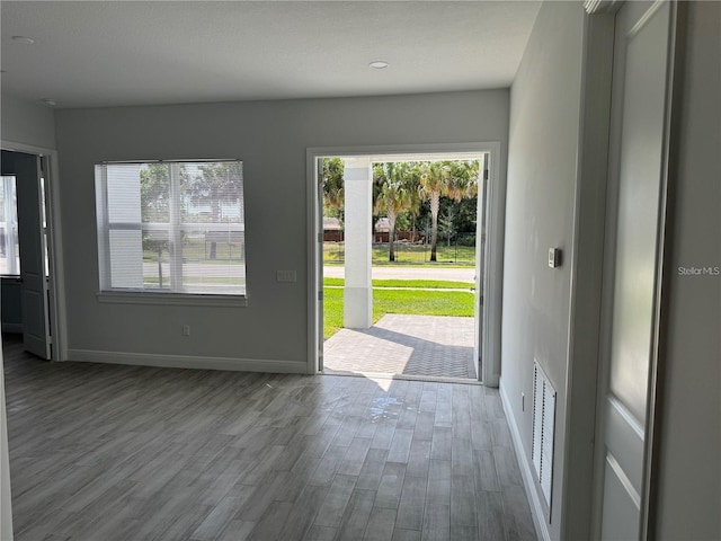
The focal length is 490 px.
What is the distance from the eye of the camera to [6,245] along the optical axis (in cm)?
661

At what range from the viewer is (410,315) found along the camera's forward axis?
349 inches

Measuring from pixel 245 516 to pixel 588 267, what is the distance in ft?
6.75

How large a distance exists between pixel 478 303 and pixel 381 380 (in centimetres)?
121

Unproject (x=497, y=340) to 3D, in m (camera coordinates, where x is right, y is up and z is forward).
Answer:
(1.28, -0.66, 4.60)

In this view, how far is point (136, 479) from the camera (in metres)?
2.90

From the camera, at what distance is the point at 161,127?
5012 millimetres

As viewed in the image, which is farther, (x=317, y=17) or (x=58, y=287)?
(x=58, y=287)

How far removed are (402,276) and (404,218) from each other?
5.09 feet

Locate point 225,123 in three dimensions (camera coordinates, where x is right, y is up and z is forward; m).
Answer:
(-1.34, 1.47, 4.89)

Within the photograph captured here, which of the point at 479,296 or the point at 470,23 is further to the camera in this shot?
the point at 479,296

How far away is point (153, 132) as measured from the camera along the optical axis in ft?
16.5

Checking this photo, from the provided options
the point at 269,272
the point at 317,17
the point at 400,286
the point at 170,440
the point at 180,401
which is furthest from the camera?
the point at 400,286

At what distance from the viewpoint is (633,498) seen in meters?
1.40

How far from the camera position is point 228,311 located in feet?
16.6

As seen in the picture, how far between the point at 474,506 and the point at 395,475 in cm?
52

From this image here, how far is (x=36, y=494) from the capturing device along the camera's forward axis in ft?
8.94

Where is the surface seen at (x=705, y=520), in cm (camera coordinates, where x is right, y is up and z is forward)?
(66, -48, 94)

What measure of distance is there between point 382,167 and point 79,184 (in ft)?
26.4

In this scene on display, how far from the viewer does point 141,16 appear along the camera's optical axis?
2830mm

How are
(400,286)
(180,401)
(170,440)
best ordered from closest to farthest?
(170,440), (180,401), (400,286)

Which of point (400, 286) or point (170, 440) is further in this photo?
point (400, 286)

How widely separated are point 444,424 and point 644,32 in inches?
117
